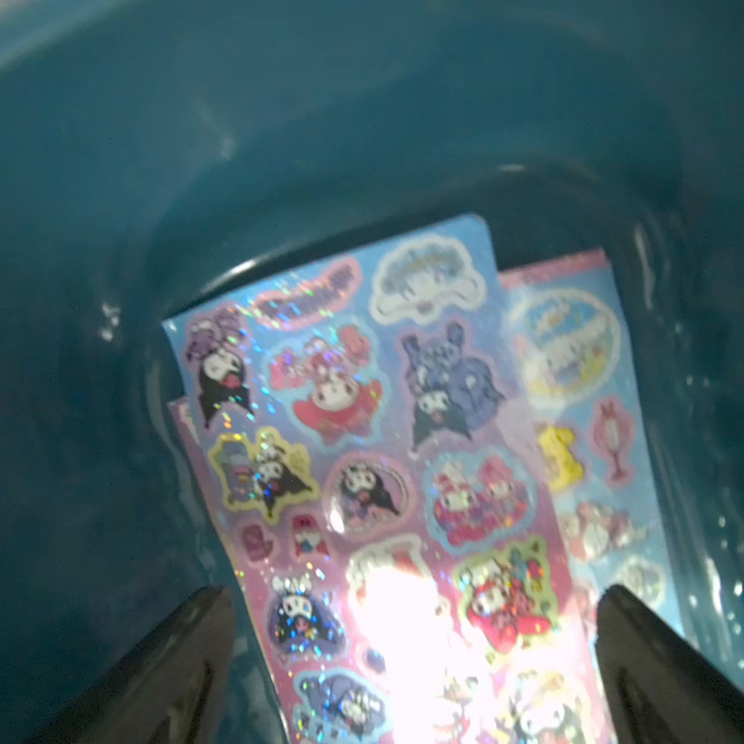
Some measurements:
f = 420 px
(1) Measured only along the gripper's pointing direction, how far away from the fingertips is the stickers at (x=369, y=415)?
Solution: 28 mm
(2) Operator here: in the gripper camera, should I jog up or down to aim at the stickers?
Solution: Up
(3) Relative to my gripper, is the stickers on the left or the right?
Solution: Left
